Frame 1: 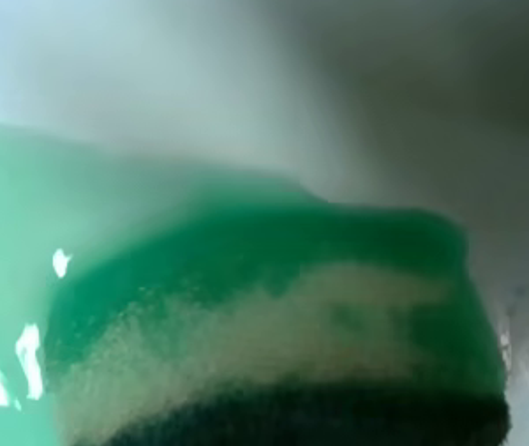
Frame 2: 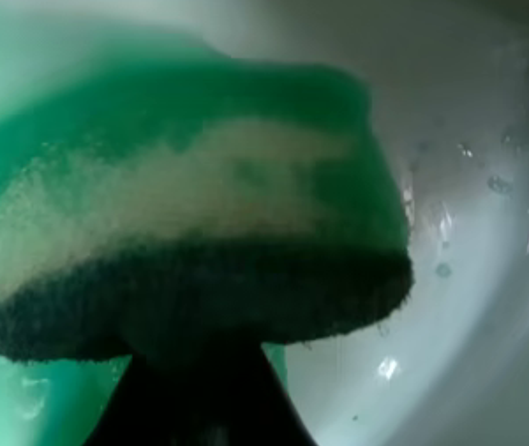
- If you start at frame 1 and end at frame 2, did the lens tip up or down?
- down
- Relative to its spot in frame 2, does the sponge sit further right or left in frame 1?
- right
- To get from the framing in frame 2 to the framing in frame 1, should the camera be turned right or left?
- left
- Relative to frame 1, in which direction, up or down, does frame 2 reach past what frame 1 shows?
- down
